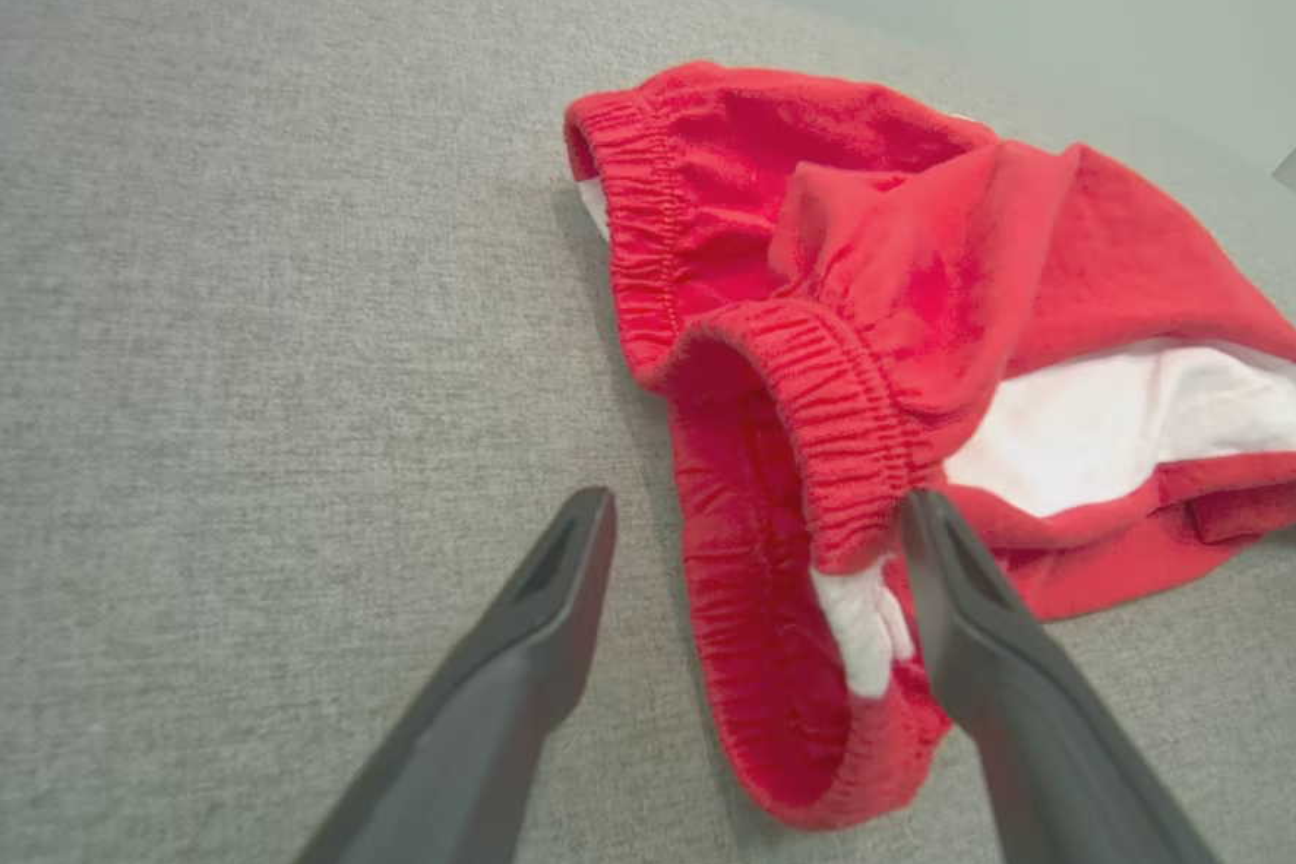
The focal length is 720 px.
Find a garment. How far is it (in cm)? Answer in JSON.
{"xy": [929, 307], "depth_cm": 13.1}
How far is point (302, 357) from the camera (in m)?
0.137
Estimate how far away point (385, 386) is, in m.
0.140
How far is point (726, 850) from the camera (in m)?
0.123
